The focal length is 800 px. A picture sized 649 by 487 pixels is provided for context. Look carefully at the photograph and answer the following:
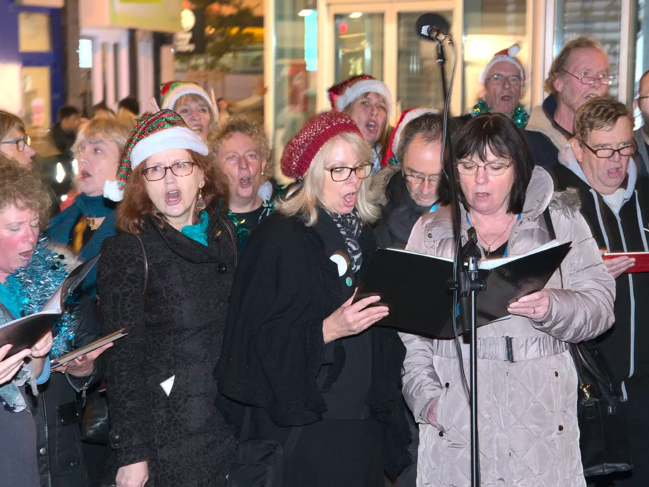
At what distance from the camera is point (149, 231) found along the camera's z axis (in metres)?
3.14

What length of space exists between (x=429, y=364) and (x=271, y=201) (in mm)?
1842

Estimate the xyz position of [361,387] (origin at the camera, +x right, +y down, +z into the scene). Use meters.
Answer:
(0.14, 0.55, 3.10)

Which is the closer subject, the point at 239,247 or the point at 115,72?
the point at 239,247

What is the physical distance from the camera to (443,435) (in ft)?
9.57

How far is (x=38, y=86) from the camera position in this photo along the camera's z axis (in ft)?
33.6

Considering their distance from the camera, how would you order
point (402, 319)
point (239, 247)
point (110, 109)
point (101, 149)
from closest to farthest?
point (402, 319)
point (239, 247)
point (101, 149)
point (110, 109)

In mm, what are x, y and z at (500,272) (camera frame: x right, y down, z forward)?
(555, 90, 2516)

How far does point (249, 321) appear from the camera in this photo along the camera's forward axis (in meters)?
3.02

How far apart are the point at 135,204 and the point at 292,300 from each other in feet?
2.48

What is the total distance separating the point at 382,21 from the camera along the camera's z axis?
32.3 feet

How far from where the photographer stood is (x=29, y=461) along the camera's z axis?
2803 millimetres

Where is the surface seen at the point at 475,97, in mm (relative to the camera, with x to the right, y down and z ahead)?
(1761, -1694, 9295)

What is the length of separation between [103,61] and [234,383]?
8.59m

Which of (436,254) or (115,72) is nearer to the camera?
(436,254)

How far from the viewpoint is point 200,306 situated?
3154 millimetres

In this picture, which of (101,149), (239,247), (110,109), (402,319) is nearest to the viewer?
(402,319)

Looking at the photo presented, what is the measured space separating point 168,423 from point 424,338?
103cm

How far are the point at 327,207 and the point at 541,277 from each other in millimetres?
934

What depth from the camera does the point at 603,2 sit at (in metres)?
8.24

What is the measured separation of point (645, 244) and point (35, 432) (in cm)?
299

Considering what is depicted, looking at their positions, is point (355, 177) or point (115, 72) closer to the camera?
point (355, 177)

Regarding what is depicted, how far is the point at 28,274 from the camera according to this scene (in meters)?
3.03
